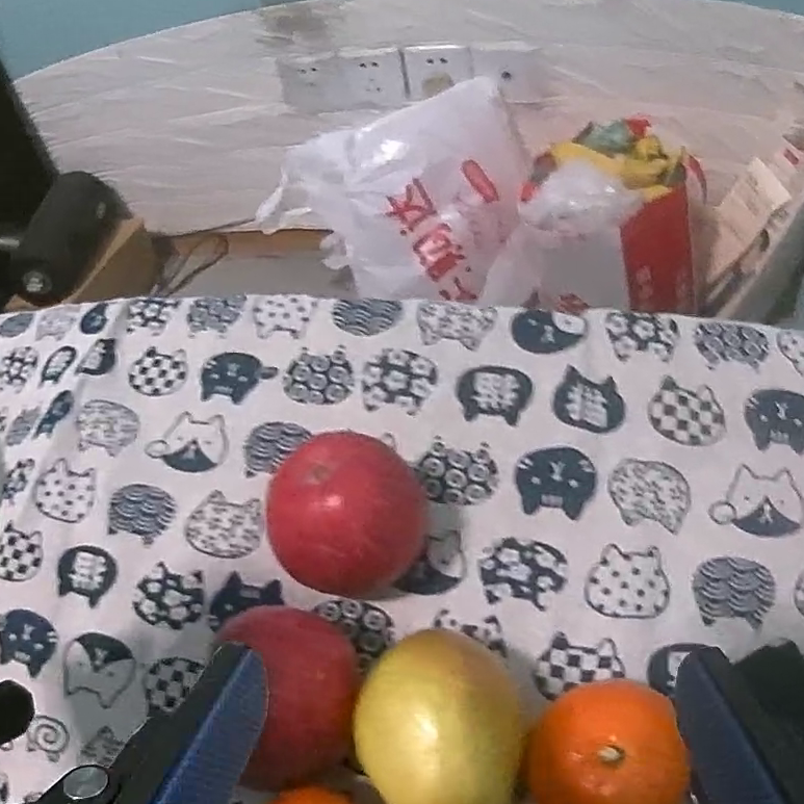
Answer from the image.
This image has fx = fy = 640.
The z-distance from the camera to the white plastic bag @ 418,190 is 66.8 cm.
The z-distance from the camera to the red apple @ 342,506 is 25.0 cm.
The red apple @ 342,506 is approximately 6.9 cm in width.
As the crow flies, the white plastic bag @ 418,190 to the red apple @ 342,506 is 54.2 cm.
